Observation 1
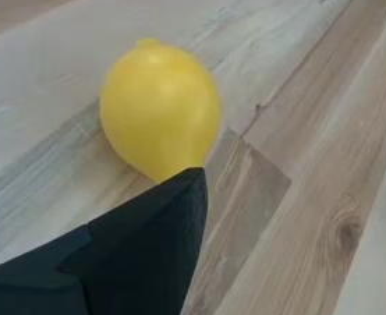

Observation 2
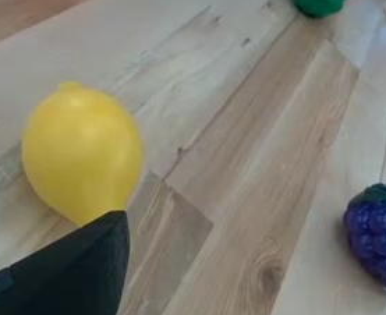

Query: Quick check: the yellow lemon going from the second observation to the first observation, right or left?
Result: right
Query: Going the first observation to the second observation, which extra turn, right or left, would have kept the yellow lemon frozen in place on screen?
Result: left
